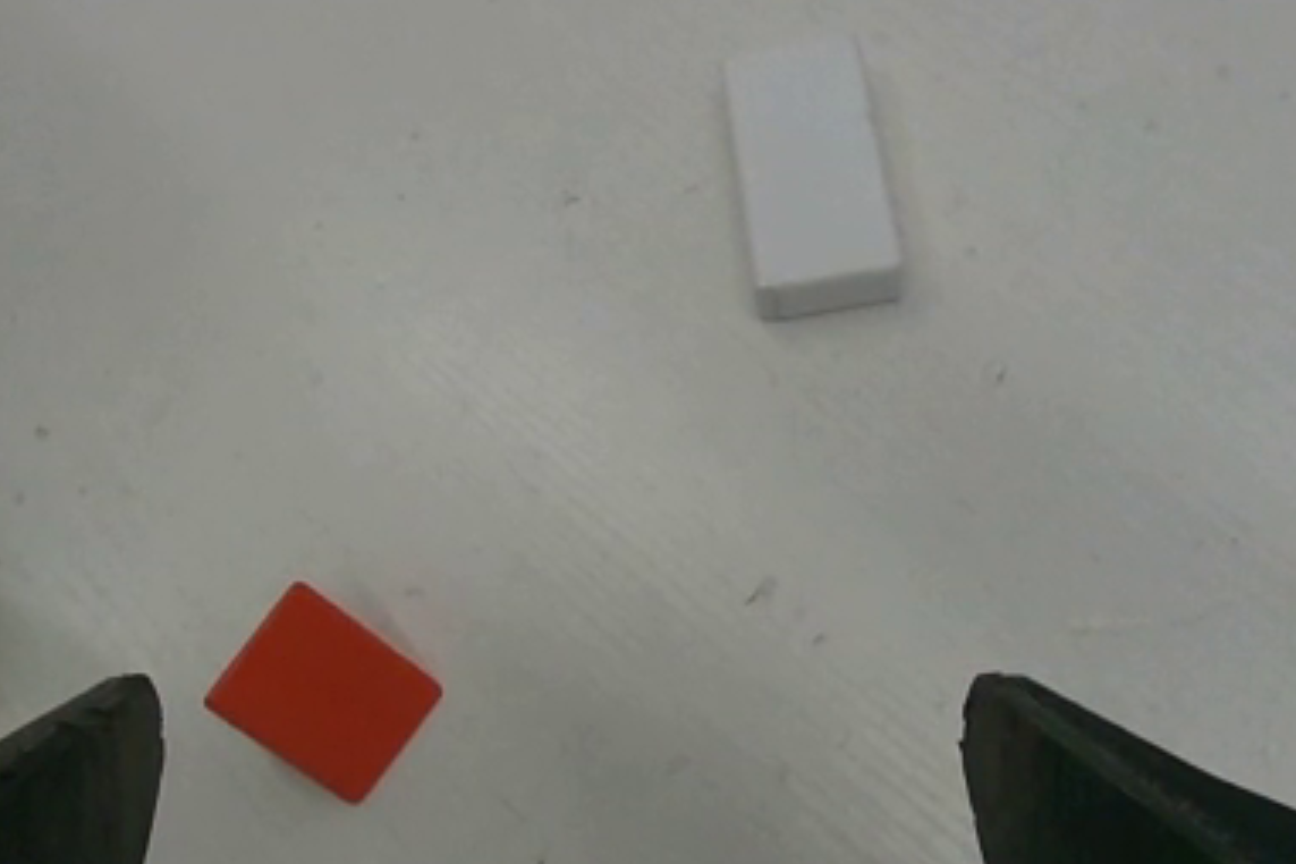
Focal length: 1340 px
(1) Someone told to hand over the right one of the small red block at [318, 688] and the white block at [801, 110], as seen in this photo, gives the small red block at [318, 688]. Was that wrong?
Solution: yes
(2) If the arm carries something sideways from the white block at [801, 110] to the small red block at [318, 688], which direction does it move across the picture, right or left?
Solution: left
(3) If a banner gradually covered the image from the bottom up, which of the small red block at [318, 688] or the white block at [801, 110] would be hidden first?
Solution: the small red block
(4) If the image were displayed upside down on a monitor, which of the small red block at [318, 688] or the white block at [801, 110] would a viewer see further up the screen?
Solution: the small red block
